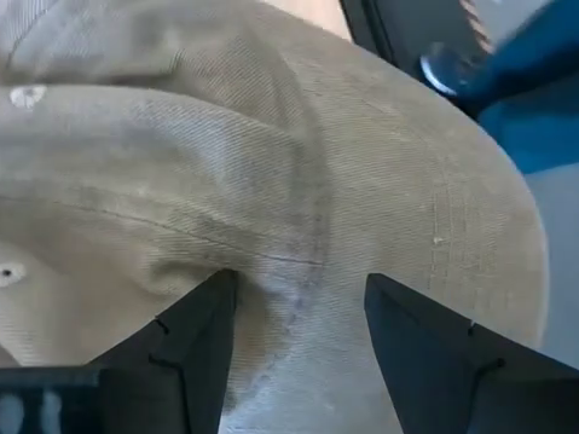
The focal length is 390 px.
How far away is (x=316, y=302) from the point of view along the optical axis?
12.3 centimetres

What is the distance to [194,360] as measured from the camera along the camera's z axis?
65 millimetres

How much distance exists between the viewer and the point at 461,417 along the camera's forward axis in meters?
0.07

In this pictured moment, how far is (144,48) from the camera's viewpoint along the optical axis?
0.403 feet

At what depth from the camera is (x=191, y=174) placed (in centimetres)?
11.7

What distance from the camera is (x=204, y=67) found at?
12.4 cm

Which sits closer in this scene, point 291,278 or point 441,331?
point 441,331

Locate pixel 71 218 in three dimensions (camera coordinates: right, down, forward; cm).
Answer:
(-6.6, 0.0, 11.5)

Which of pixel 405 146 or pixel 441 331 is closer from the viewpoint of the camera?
pixel 441 331

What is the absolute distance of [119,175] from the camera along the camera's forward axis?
0.379 feet

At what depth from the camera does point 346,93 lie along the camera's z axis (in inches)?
5.21

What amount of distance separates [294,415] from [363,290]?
46 mm

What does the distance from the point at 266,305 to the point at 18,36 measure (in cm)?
11.5

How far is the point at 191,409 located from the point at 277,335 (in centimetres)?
5.6

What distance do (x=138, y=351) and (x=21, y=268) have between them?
0.07 m

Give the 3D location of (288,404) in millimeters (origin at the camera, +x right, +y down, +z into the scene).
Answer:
(-1, 59, 123)

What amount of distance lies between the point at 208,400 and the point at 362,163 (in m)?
0.08

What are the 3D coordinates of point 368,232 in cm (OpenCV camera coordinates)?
(2.5, 0.5, 12.7)

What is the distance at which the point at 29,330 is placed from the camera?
102 mm

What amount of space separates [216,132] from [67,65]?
0.06 metres
